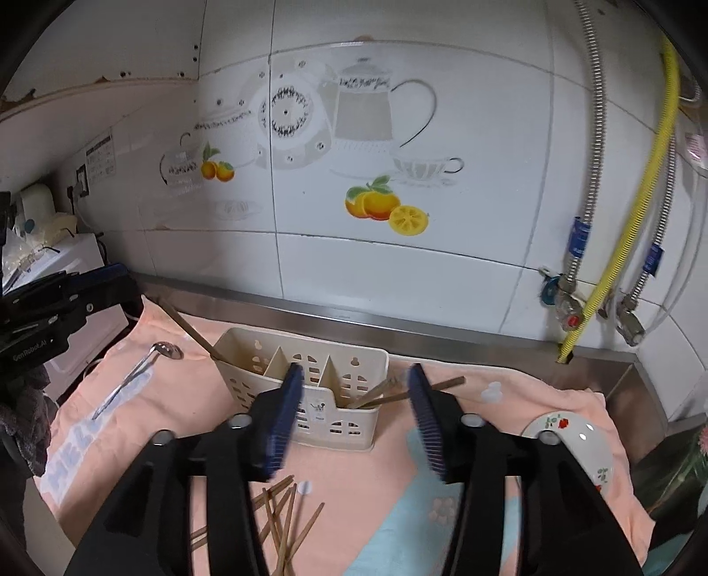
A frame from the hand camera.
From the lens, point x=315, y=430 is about 30.2 cm away.
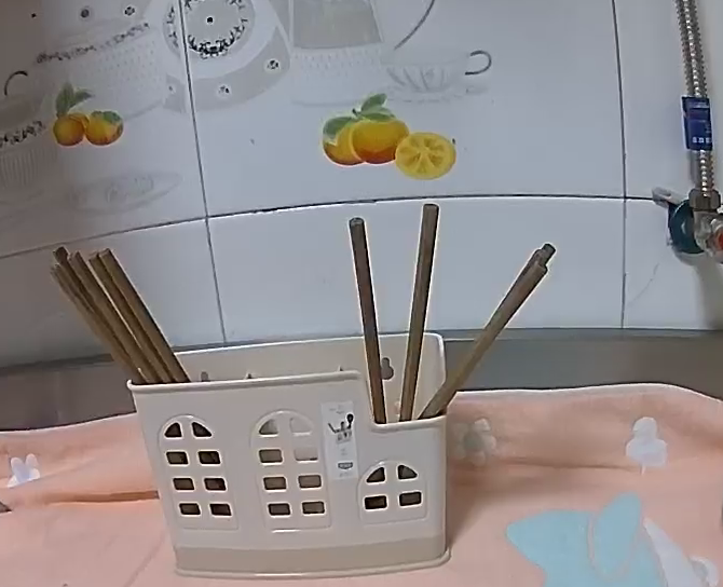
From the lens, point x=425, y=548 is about 41.0 cm away.
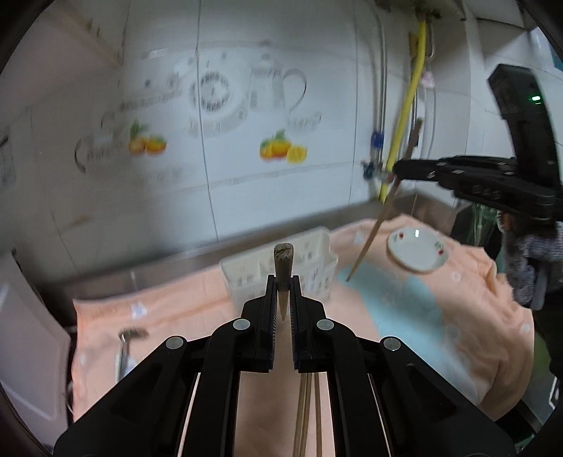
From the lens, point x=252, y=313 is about 9.0 cm away.
